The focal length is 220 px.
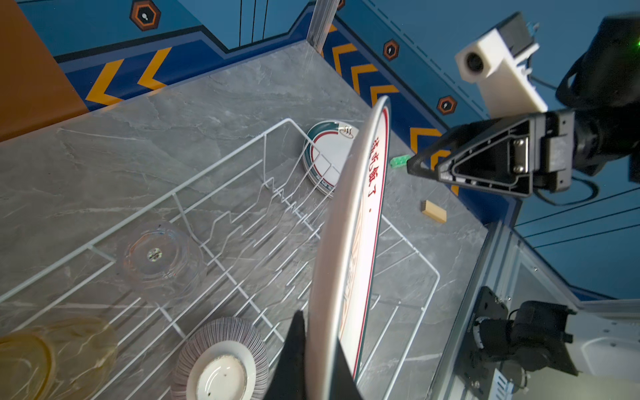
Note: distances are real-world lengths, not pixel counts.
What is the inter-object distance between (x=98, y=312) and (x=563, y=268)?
3.185 ft

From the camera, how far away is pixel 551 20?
1.283 ft

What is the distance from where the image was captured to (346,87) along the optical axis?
629 mm

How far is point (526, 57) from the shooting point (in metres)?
0.200

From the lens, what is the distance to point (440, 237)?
0.524 meters

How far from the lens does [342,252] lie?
0.077 m

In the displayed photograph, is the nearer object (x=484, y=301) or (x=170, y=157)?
(x=170, y=157)

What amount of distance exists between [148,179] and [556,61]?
0.744m

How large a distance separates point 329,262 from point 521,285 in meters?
0.712

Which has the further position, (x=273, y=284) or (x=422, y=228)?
(x=422, y=228)

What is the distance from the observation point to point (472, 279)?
511 millimetres

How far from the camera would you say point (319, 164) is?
1.525 feet

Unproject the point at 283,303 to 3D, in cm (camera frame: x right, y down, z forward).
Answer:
(-4.6, 15.9, 35.8)

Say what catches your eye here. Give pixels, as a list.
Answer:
- clear tumbler (161, 256)

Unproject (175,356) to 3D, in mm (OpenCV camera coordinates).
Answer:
(-177, 194, 290)

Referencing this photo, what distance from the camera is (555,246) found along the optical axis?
567 mm

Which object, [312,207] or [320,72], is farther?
[320,72]

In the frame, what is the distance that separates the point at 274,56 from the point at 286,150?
27.3cm
